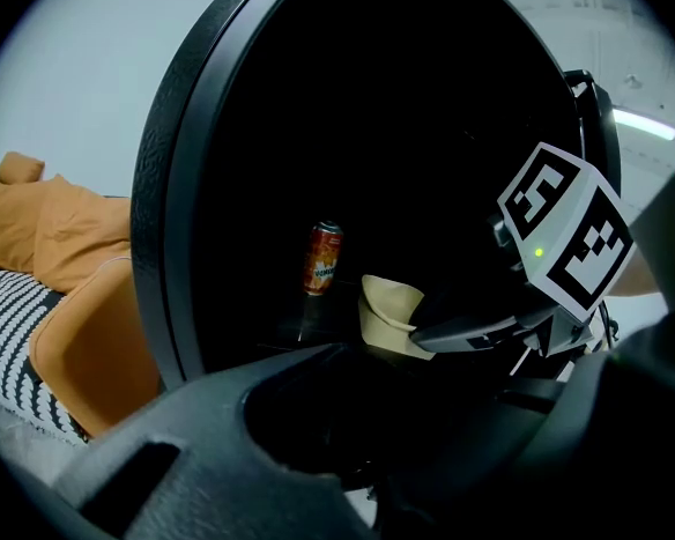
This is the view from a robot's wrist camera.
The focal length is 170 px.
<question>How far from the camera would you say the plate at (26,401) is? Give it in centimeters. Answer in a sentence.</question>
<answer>No plate in view, so I can't say.</answer>
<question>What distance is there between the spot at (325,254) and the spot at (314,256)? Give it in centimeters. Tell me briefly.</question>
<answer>Close to 1.6 centimetres.</answer>
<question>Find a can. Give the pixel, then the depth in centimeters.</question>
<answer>(324,259), 26.3 centimetres</answer>
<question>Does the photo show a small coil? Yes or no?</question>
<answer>no</answer>
